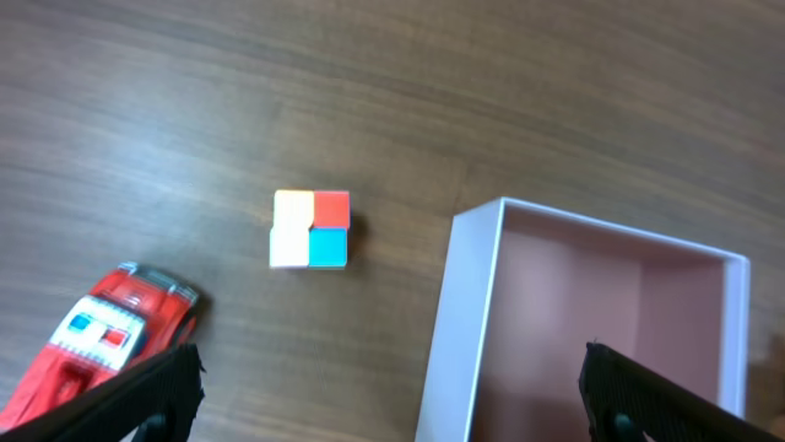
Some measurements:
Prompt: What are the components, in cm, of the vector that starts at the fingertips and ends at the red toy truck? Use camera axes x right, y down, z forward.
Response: [-15.8, 2.6, 14.5]

